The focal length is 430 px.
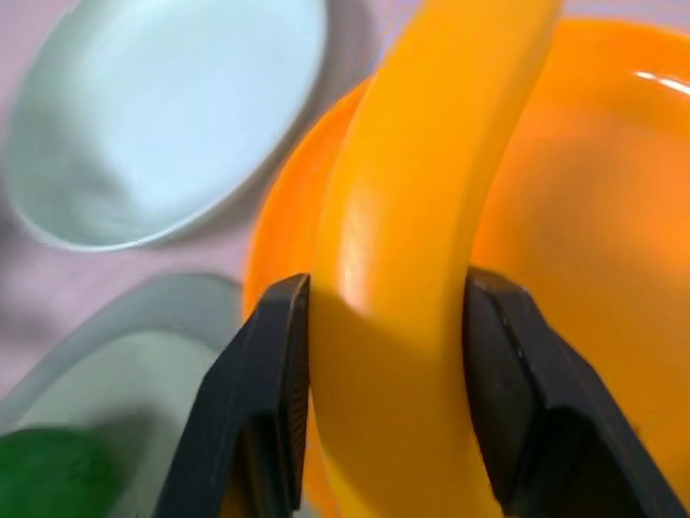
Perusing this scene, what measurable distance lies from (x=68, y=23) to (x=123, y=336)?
0.636 ft

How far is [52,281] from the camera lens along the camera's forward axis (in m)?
0.233

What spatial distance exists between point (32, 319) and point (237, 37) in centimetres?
19.2

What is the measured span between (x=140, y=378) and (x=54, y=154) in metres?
0.141

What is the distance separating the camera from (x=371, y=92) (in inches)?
3.56

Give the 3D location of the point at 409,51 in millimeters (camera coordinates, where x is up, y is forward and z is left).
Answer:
(43, 88, -14)

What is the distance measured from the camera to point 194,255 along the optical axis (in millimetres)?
202

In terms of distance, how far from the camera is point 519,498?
0.217ft

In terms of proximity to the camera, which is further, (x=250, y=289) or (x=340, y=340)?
(x=250, y=289)

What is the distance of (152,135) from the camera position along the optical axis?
0.236 meters

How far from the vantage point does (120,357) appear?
7.91 inches

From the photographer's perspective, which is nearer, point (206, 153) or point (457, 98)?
point (457, 98)

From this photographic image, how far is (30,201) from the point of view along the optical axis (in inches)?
8.67

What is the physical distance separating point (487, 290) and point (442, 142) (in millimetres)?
29

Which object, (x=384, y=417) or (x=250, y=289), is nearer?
(x=384, y=417)

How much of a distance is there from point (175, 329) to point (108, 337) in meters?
0.042

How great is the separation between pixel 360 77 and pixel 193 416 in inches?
6.90

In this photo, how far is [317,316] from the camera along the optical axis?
8.3 centimetres

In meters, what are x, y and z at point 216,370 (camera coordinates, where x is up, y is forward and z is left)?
(-0.018, 0.066, 0.019)

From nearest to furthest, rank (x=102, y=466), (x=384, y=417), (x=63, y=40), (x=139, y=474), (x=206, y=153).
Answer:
(x=384, y=417) < (x=102, y=466) < (x=139, y=474) < (x=206, y=153) < (x=63, y=40)

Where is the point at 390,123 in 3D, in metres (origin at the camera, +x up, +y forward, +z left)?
(0.027, 0.084, -0.010)

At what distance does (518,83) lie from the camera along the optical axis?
87 mm

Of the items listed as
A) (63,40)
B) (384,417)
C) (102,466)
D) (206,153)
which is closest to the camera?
(384,417)
